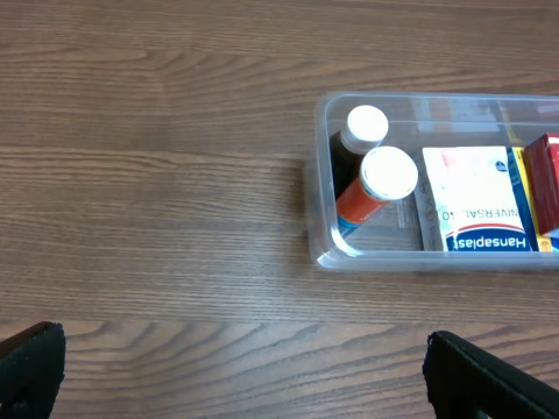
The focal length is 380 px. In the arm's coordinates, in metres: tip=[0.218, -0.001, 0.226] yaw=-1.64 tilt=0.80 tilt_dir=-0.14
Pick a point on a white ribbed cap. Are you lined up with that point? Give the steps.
White ribbed cap: at (367, 126)
Spot straight below the gripper: (219, 344)
Error right in the picture ≈ 0.094 m
Error up in the picture ≈ 0.143 m
Picture right, in the arm's axes = (cos(yaw), sin(yaw)) = (cos(-1.64), sin(-1.64)) = (-0.069, -0.998)
Picture up, in the arm's axes = (-sin(yaw), cos(yaw)) = (0.998, -0.069)
Move = error right × picture right + error up × picture up = 0.094 × (-0.069, -0.998) + 0.143 × (0.998, -0.069) = (0.136, -0.104) m
New position = tip + move = (0.218, -0.001) + (0.136, -0.104) = (0.354, -0.105) m
Length of the move = √(0.136² + (-0.104)²) = 0.171 m
Lined up (within 0.02 m)? 0.171 ≥ 0.02, so no
